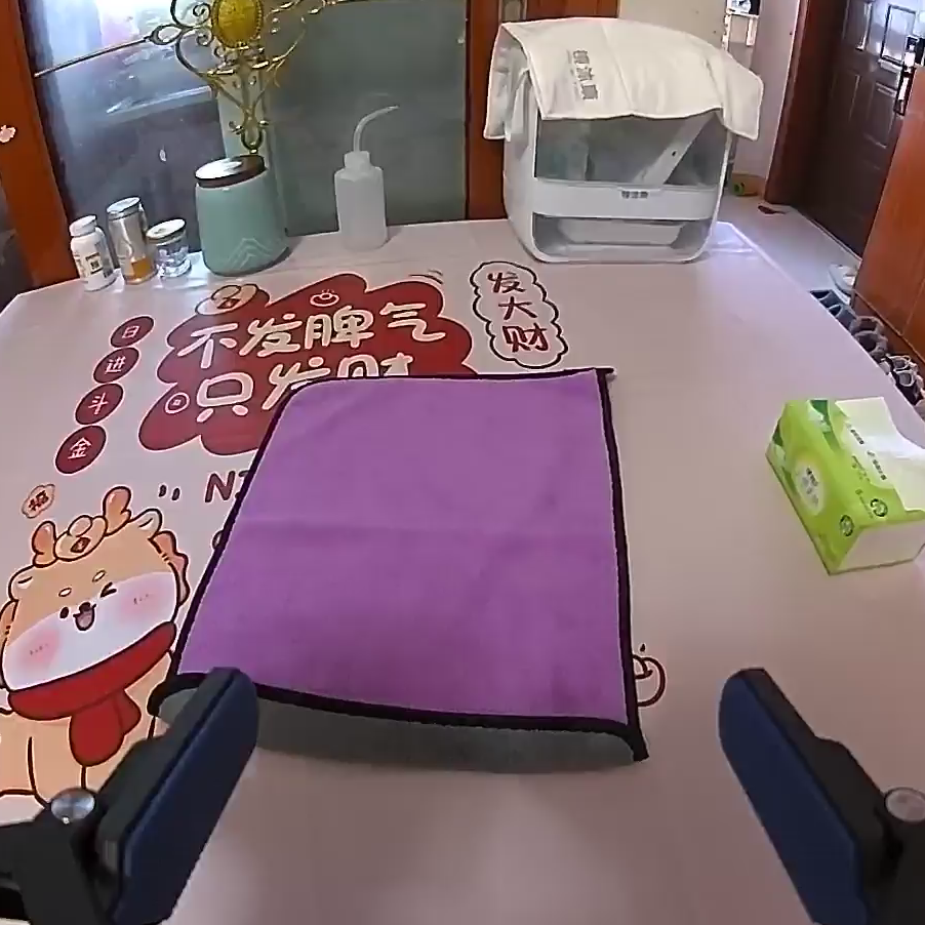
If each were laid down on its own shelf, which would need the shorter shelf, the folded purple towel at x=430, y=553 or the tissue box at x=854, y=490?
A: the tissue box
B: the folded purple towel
A
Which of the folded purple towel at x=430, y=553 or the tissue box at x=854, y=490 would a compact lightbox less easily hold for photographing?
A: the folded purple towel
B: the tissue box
A
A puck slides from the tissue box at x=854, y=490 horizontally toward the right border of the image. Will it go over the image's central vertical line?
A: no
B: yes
A
